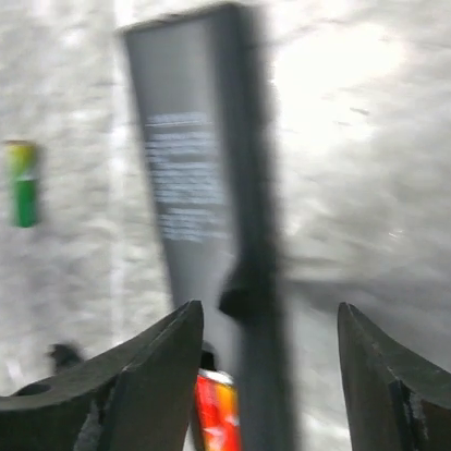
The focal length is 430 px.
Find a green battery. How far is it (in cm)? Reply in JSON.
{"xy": [22, 153], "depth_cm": 19.9}
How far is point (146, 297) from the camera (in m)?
0.202
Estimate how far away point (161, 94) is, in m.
0.140
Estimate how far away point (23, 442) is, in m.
0.051
